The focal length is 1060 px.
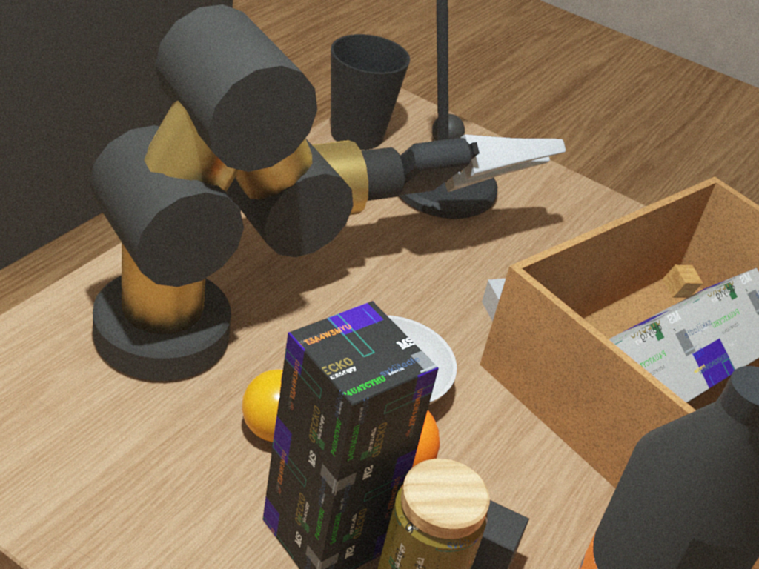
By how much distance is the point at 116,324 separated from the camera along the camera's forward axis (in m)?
0.91

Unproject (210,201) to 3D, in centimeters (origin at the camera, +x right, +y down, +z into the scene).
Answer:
(-13.0, -6.4, 81.8)

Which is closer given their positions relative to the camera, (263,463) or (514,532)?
(514,532)

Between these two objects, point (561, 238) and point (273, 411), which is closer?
point (273, 411)

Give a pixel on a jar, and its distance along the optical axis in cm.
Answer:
(436, 518), 69.1 cm

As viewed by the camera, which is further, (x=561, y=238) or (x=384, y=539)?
(x=561, y=238)

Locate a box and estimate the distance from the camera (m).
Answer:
(345, 436), 0.671 m

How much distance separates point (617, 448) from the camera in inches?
34.75

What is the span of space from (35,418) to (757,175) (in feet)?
8.27

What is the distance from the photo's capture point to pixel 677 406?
81.6cm

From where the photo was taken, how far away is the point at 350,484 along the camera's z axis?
712 mm

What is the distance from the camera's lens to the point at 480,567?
80.0 cm

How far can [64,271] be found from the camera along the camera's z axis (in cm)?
221.7

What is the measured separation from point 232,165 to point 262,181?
9.4cm

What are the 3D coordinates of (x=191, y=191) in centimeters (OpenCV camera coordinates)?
(-14.3, -7.1, 80.7)

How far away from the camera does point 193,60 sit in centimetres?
79.3

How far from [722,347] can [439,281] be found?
28.2 cm

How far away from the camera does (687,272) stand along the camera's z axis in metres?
1.01
